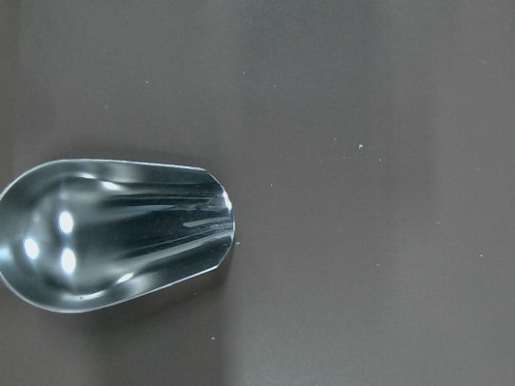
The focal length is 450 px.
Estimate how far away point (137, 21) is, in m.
0.320
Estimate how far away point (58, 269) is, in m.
0.298
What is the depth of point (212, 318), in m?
0.326
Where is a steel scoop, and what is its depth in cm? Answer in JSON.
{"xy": [97, 234], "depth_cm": 30.3}
